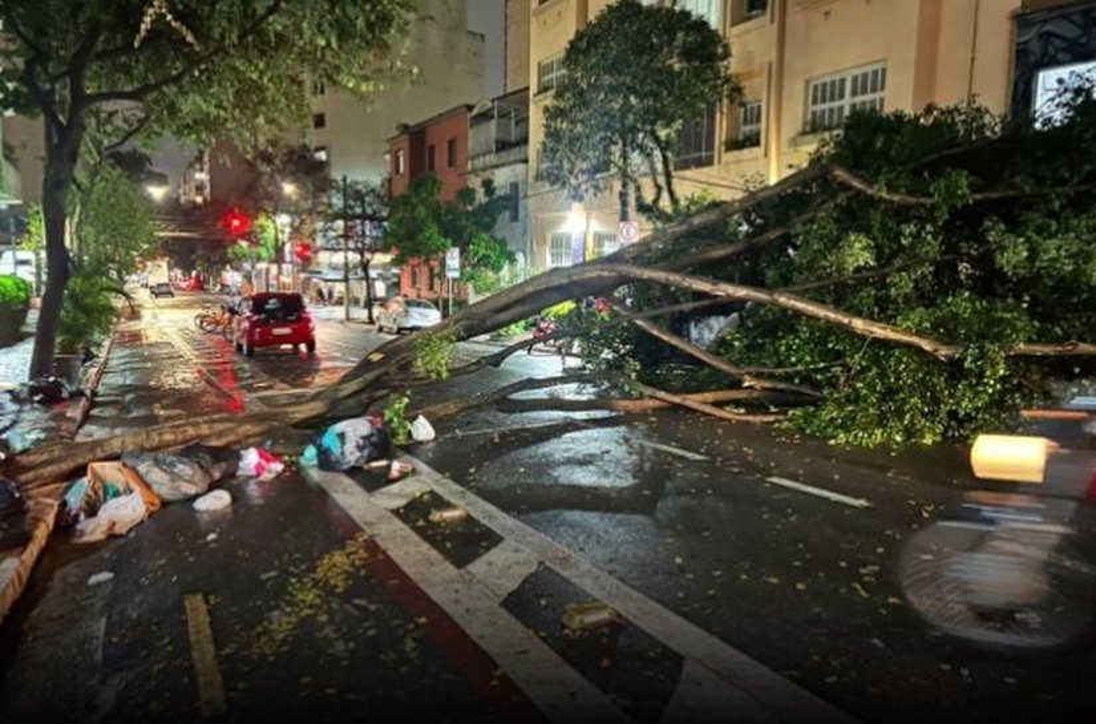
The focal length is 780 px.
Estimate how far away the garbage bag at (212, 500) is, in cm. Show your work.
Endpoints: (192, 506), (232, 496)
Real span ≈ 37.6 cm
Span in pixels = √((232 - 192)² + (506 - 496)²) = 41 px
Distance from the camera = focal length · real span / span in pixels = 780 · 37.6 / 41 = 715.3 cm
